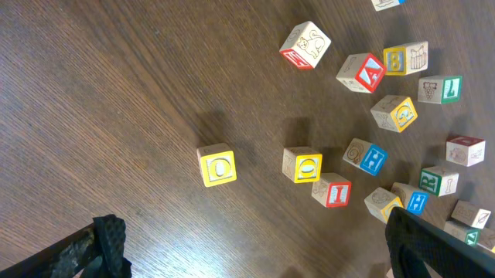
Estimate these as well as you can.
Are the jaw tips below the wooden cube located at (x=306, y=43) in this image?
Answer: Yes.
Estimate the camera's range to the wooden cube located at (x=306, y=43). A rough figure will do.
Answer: Approximately 9in.
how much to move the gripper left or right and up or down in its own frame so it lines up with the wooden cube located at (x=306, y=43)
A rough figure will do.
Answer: 2in right, 2in up.
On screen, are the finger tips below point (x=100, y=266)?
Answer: No.
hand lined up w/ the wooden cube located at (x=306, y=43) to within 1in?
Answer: No.
